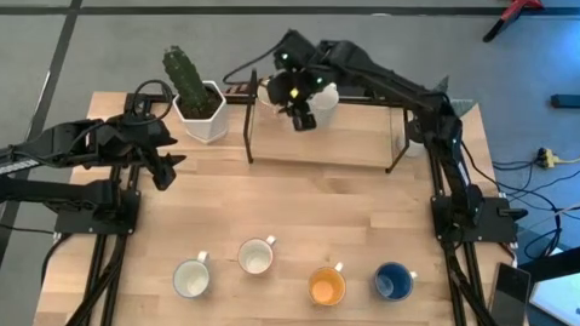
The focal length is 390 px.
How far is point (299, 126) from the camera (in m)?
0.854
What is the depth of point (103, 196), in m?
0.910
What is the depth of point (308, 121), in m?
0.864
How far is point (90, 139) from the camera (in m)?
0.695
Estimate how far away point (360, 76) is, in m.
0.718
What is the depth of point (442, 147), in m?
0.744
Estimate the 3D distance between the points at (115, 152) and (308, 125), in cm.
40.1
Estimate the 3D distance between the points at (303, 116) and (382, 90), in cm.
19.6
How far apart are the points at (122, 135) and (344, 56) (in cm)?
42.4
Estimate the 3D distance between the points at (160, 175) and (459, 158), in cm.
62.7
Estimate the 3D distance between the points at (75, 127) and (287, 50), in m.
0.419
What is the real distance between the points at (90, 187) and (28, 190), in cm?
12.7
